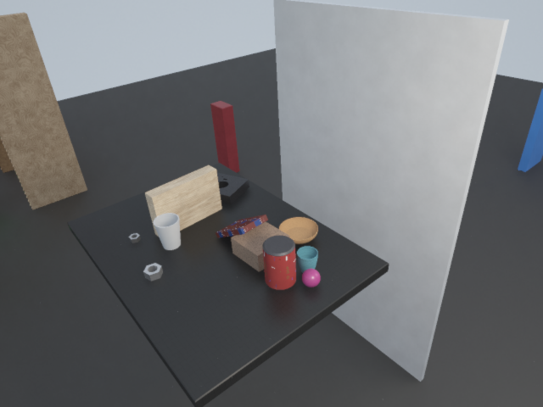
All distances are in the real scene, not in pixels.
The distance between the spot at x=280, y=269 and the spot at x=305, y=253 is 11.4 centimeters.
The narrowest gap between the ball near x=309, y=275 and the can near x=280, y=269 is 1.5 centimeters.
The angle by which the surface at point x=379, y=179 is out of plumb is 0°.
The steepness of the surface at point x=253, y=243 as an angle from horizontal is 0°.
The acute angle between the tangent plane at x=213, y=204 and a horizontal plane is 90°.
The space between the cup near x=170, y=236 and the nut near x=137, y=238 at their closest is 7.4 centimeters.
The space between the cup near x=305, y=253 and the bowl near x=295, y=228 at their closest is 5.8 centimeters.
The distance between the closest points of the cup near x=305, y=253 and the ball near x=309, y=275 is 0.8 centimeters.
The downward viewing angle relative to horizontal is 33°.
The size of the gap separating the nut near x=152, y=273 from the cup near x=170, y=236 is 7.3 centimeters.
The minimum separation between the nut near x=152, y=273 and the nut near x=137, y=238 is 13.8 centimeters.
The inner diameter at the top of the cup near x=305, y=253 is 4.7 centimeters.
